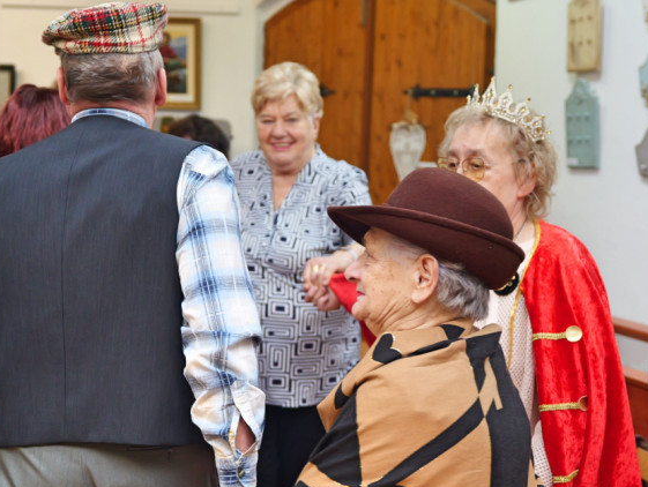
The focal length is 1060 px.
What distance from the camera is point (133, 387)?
183 cm

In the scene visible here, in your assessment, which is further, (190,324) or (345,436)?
(190,324)

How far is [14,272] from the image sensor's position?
189 cm

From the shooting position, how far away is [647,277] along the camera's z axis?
4.80 m

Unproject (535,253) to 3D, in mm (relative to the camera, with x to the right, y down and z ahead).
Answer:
(459, 21, 2268)

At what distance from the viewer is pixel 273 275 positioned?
2.99 m

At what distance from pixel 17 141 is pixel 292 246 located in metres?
0.78

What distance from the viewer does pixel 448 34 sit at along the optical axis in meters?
6.69

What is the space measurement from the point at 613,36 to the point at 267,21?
3.41 metres

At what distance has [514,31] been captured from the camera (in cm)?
604

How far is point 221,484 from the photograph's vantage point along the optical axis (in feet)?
6.05

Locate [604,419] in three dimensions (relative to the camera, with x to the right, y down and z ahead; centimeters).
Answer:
(60, 38, 222)

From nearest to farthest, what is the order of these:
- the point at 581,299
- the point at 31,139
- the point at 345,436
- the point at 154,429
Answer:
the point at 345,436
the point at 154,429
the point at 581,299
the point at 31,139

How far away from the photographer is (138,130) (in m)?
1.94

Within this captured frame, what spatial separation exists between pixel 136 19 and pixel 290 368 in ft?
4.25

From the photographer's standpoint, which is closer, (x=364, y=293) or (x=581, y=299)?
(x=364, y=293)

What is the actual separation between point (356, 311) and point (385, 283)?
0.08m

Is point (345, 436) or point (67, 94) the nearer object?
point (345, 436)

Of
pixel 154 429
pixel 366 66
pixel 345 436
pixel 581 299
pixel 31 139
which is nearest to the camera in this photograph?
pixel 345 436

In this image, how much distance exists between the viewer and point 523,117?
2.36 m

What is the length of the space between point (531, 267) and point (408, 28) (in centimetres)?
486

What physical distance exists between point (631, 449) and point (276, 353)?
109cm

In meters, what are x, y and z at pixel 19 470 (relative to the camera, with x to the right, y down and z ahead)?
(-0.53, 0.39, 1.86)
